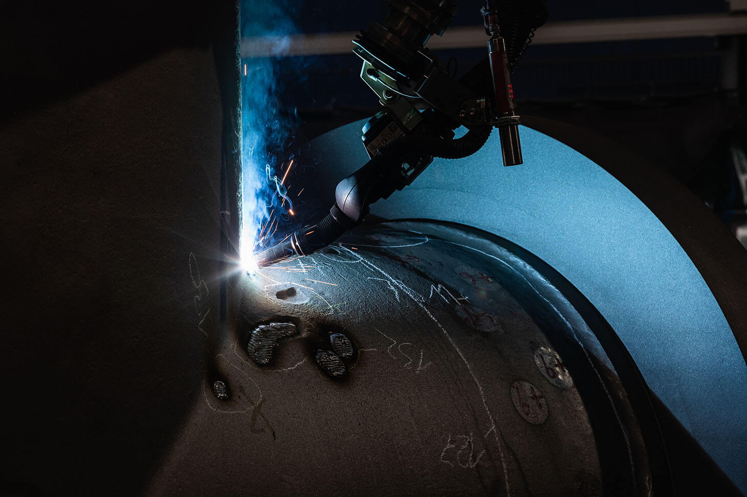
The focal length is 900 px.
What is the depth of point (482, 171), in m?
2.035
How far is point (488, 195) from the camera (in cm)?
203.5
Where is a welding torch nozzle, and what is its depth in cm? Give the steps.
Location: (308, 239)
Opposite edges: (257, 264), (348, 219)
Span in pixels = √((348 − 257)² + (264 − 219)²) = 102 px
True span ≈ 20.0 cm
Distance from the camera = focal length × true span / span in pixels = 900 × 20.0 / 102 = 176.5 cm
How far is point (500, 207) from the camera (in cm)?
201.9
